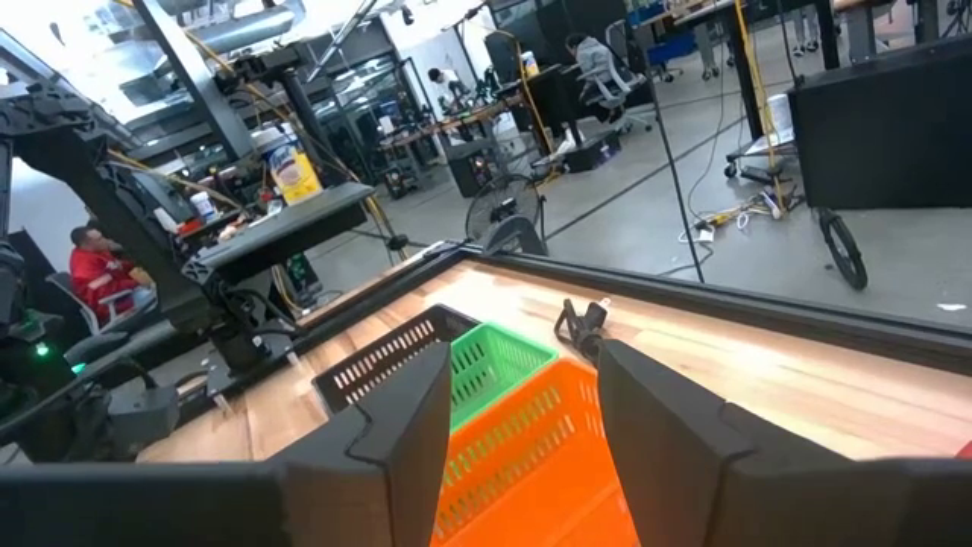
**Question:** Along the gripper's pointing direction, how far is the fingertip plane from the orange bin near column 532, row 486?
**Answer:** 15.5 centimetres

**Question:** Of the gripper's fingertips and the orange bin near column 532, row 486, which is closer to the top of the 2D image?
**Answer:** the gripper's fingertips

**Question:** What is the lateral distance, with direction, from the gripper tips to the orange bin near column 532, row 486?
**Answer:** right: 2.2 centimetres

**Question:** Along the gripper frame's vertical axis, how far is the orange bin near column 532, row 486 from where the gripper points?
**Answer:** down: 18.5 centimetres

